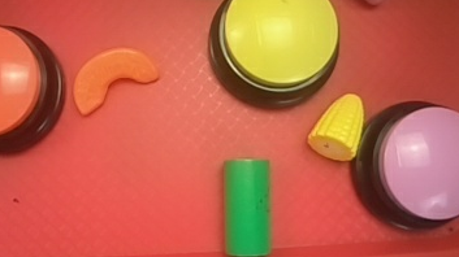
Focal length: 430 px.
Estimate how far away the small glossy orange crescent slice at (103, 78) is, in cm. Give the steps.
Actual size ~ 5.7 cm
Edge pixels: (73, 94), (147, 57)
Apparent size = sqrt((147 - 73)**2 + (94 - 57)**2) = 83 px
Depth = focal length * actual size / apparent size = 430 * 5.7 / 83 = 29.5 cm
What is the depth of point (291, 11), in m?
0.264
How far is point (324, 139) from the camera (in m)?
0.277
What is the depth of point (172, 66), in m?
0.300
